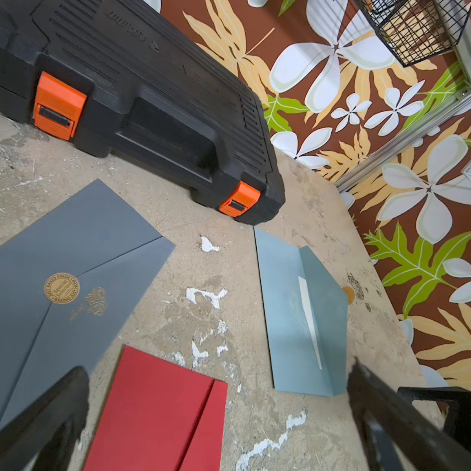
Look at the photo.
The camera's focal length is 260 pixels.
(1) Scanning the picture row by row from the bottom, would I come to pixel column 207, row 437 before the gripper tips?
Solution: Yes.
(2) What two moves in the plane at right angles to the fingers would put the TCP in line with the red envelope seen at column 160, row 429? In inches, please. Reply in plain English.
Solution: 1.9 inches to the left and 5.4 inches down, then it's aligned.
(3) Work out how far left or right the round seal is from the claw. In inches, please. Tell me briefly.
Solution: Best guess: 5.1 inches to the left.
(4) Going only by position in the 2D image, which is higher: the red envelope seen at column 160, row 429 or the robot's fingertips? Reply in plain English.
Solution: In the 2D image, the robot's fingertips appear higher than the red envelope seen at column 160, row 429.
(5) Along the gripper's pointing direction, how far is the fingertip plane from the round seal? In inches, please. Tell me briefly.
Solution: 4.3 inches.
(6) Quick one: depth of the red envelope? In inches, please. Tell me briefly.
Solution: Approximately 8.2 inches.
